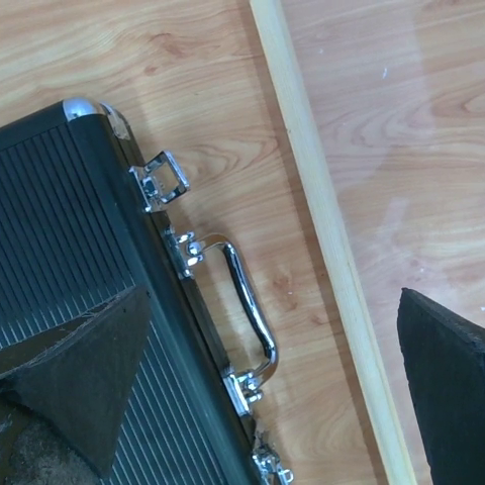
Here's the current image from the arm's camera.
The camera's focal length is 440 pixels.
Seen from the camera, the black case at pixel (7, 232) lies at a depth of 23 cm.
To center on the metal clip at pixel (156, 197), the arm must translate left.
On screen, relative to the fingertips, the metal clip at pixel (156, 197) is higher.
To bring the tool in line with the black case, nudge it left.
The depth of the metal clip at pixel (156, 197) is 26 cm.
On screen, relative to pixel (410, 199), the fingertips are lower.
